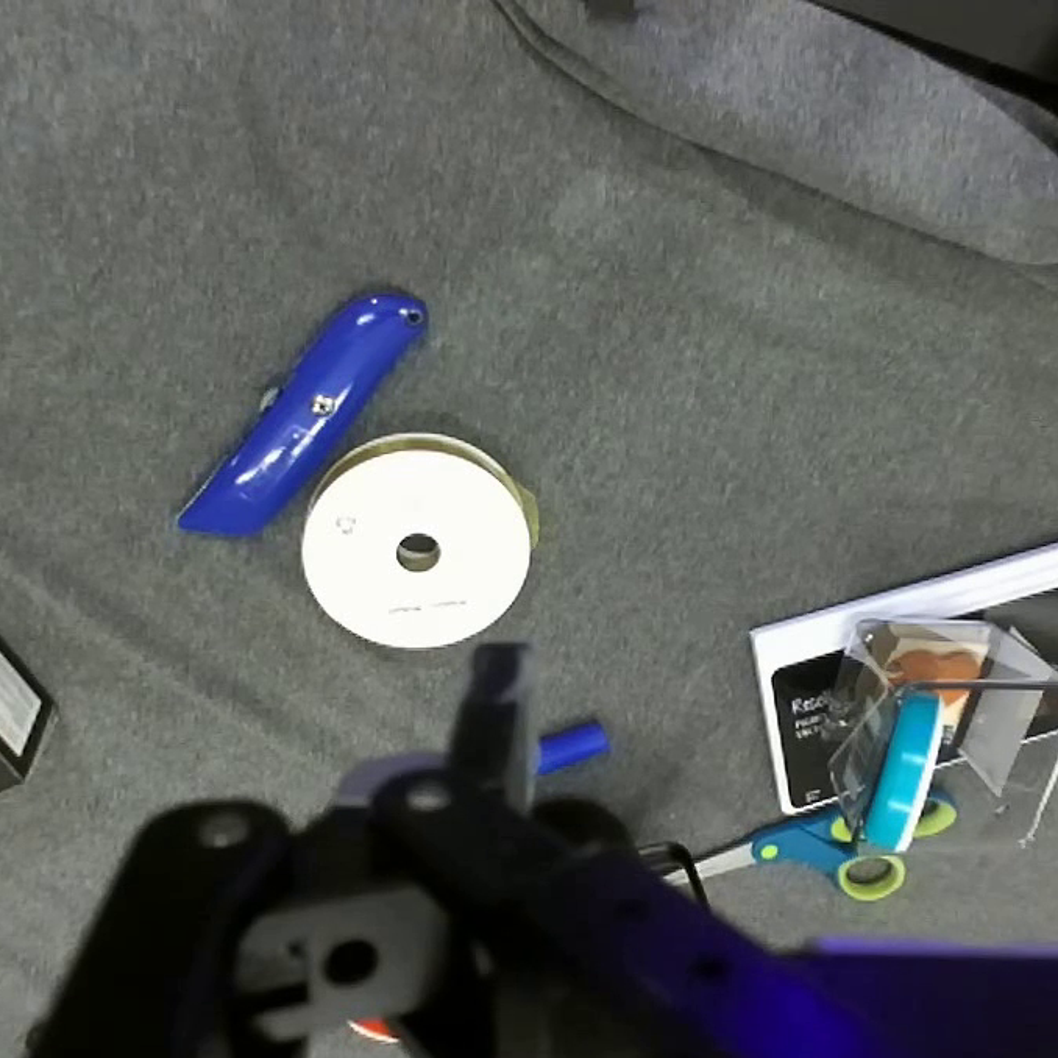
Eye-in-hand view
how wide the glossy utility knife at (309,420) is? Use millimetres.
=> It measures about 32 millimetres.
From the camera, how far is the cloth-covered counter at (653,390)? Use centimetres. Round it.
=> Depth: 53 centimetres.
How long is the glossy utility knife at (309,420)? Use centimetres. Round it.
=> 14 centimetres, roughly.
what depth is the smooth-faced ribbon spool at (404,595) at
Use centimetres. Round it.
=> That's 53 centimetres.
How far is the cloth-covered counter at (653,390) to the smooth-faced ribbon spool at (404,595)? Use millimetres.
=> Close to 148 millimetres.
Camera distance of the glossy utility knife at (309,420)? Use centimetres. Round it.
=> Roughly 49 centimetres from the viewpoint.
